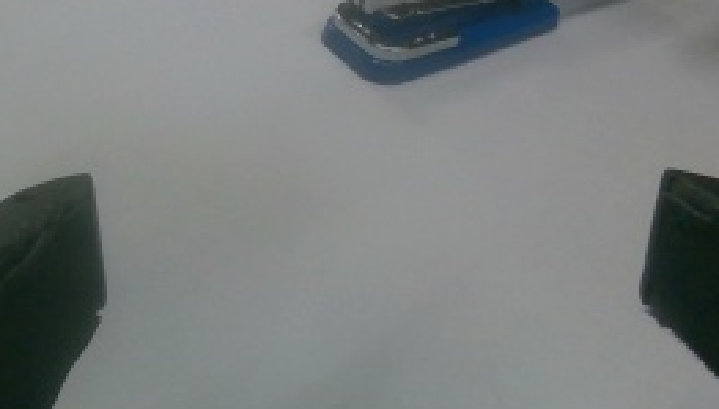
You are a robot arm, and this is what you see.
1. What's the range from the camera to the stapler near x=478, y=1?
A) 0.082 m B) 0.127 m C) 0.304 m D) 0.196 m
C
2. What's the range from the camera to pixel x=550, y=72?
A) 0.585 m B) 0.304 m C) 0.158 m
B
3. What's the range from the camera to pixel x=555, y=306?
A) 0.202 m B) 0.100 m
A
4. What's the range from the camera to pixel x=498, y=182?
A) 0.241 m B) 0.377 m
A
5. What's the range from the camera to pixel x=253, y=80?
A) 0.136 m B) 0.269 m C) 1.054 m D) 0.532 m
B
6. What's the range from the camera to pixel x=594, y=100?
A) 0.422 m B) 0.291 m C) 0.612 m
B
